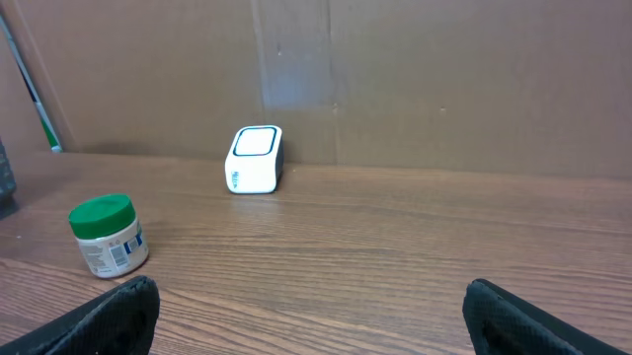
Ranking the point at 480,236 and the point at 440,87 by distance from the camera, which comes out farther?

The point at 440,87 lies farther out.

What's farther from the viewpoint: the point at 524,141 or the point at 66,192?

The farther one is the point at 66,192.

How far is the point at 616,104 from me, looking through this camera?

Depth: 0.486 metres.

